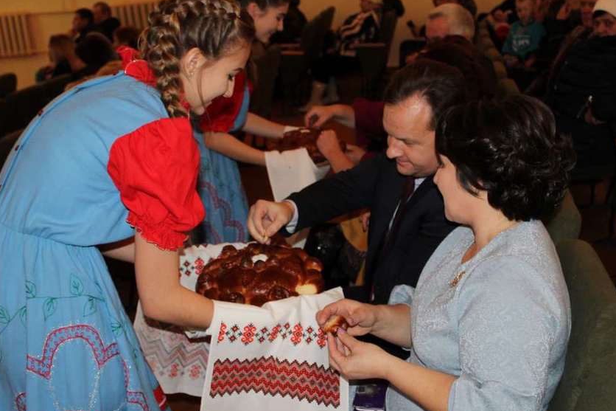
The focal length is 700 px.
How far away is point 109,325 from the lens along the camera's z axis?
1476 millimetres

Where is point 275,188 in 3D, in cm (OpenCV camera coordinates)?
(-13, -7, 279)

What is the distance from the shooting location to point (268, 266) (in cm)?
194

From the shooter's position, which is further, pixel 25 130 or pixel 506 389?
pixel 25 130

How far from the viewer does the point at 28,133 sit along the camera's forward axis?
4.84 ft

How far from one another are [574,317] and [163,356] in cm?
113

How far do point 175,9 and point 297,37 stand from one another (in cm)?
797

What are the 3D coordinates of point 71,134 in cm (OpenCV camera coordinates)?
(-46, -14, 138)

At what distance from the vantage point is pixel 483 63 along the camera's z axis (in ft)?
12.2

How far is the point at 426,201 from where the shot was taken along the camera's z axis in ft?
6.41

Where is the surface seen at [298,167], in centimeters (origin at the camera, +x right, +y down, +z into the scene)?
(-4, -15, 281)

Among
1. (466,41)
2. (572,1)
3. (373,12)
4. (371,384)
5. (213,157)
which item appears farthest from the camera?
(373,12)

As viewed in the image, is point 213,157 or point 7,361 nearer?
point 7,361

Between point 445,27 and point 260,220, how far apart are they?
2534 mm

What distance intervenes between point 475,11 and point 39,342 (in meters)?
6.59

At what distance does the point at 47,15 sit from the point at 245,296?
9.06 metres

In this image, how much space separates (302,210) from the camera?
2.23 m

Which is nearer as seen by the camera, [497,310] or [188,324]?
[497,310]

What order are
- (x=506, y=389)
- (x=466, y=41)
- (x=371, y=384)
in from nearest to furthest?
(x=506, y=389)
(x=371, y=384)
(x=466, y=41)

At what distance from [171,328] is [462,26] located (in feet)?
9.58

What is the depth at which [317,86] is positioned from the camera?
8649 mm

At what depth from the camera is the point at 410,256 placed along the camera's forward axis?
197 centimetres

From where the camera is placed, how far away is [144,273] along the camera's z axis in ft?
4.51
